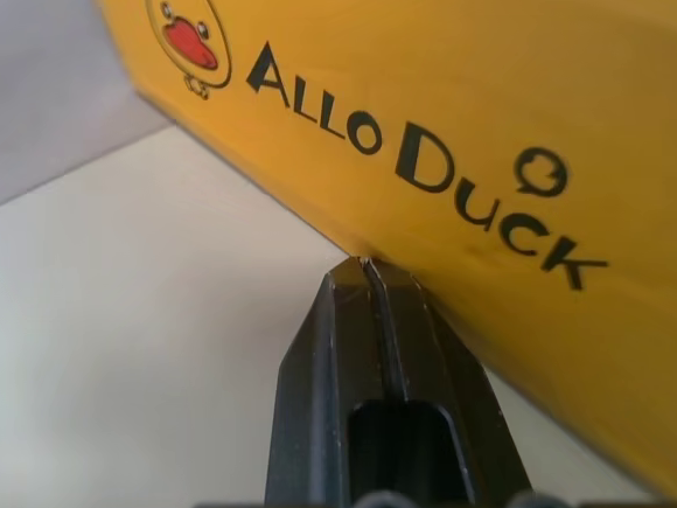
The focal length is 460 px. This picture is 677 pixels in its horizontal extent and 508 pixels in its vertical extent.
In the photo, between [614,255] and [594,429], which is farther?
[594,429]

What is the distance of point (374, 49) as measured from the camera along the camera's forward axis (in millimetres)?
66

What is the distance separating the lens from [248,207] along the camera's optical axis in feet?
0.390

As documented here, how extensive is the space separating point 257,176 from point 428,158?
5.3cm

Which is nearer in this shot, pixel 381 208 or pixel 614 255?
pixel 614 255

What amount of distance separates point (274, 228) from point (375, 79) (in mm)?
55

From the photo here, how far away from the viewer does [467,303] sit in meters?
0.083

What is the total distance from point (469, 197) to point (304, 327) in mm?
32

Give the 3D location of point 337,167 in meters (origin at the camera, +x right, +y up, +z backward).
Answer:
(0.000, 0.016, -0.085)

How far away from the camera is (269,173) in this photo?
103mm

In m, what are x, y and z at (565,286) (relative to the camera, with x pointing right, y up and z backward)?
(0.033, -0.005, -0.068)

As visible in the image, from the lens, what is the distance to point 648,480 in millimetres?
81

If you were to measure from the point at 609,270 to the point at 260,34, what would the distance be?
0.216 feet

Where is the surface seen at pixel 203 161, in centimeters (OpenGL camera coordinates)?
(-3.8, 2.6, -12.9)

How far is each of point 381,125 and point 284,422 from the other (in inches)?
1.84

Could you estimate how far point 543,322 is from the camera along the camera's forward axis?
75 millimetres

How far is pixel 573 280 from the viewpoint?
6.6cm

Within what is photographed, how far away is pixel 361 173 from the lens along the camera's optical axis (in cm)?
8.2

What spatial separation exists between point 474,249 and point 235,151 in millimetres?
61

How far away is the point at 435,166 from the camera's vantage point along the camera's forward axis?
2.75 inches

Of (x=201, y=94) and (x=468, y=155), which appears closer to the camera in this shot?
(x=468, y=155)
